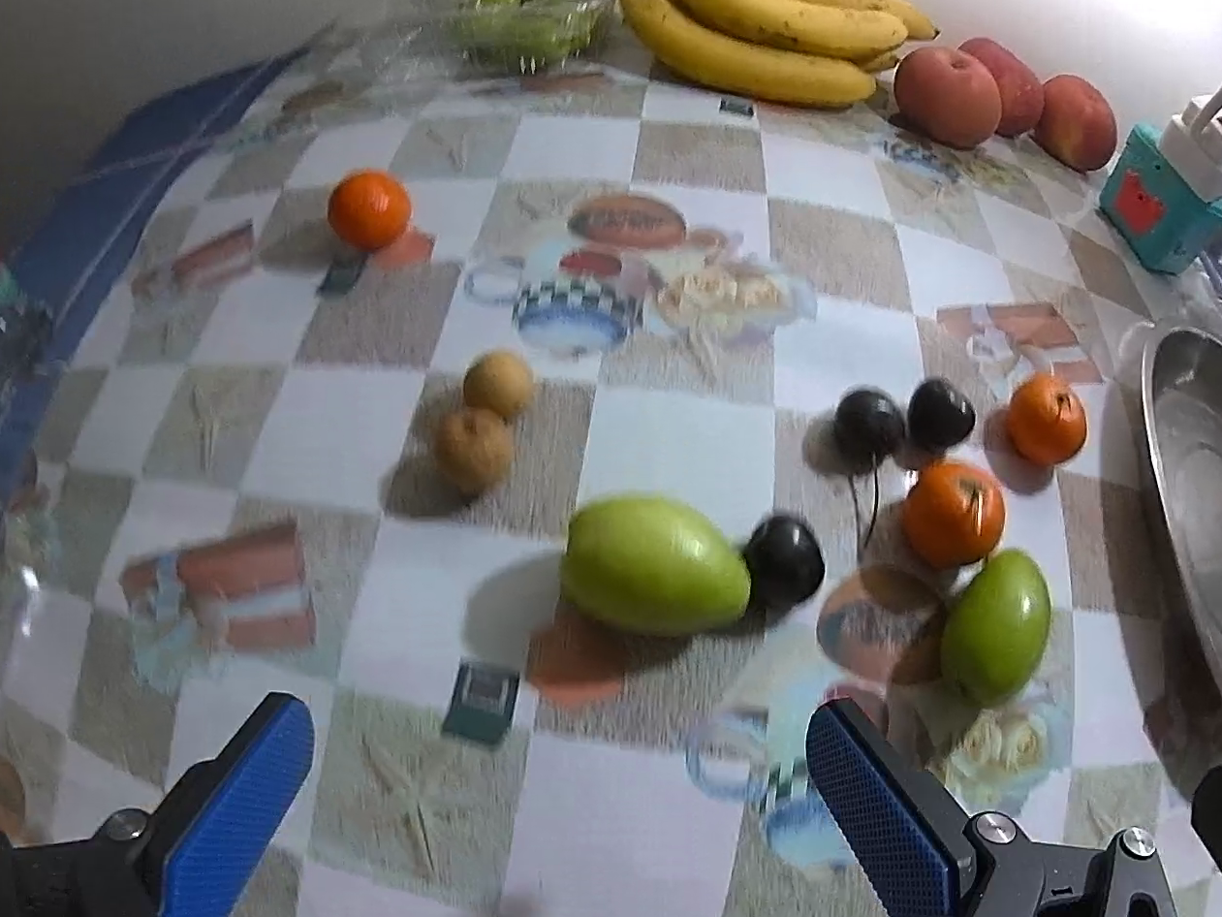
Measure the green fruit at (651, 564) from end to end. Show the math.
Actual size ≈ 5.0 cm
Endpoints: (566, 551), (749, 581)
Size in the image = sqrt((749 - 566)^2 + (581 - 551)^2) = 185 px
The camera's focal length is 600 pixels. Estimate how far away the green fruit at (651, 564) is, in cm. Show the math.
Depth = focal length * actual size / size in the image = 600 * 5.0 / 185 = 16.2 cm
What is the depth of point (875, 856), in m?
0.07
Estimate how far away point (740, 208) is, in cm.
24.5
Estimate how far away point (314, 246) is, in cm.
26.7
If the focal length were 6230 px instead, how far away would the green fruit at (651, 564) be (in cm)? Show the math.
Depth = focal length * actual size / size in the image = 6230 * 5.0 / 185 = 168.4 cm
